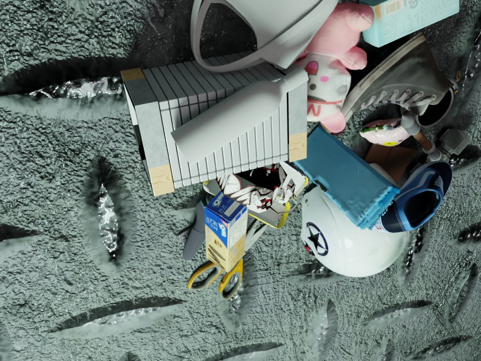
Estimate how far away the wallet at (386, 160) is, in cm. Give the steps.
Edge pixels: (371, 144), (407, 166)
Real size ≈ 9.1 cm
Size in pixels = sqrt((407 - 371)^2 + (166 - 144)^2) = 42 px
Focal length ≈ 460 px
Distance from the camera = focal length * real size / size in pixels = 460 * 9.1 / 42 = 99.7 cm
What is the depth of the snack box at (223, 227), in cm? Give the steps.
Edge pixels: (225, 195), (225, 271)
Real size ≈ 13.9 cm
Size in pixels = 271 - 195 = 76 px
Distance from the camera = focal length * real size / size in pixels = 460 * 13.9 / 76 = 84.1 cm
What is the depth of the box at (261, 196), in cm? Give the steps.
Edge pixels: (204, 182), (282, 225)
Real size ≈ 17.2 cm
Size in pixels = sqrt((282 - 204)^2 + (225 - 182)^2) = 89 px
Distance from the camera = focal length * real size / size in pixels = 460 * 17.2 / 89 = 88.9 cm
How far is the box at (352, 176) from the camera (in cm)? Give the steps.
Edge pixels: (307, 137), (390, 203)
Real size ≈ 19.0 cm
Size in pixels = sqrt((390 - 307)^2 + (203 - 137)^2) = 106 px
Distance from the camera = focal length * real size / size in pixels = 460 * 19.0 / 106 = 82.5 cm
